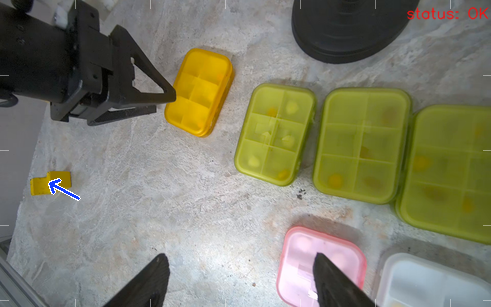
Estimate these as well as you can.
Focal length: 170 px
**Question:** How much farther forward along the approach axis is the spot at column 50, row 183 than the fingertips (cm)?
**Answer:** 18.4 cm

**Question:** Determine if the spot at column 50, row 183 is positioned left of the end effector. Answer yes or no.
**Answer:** yes

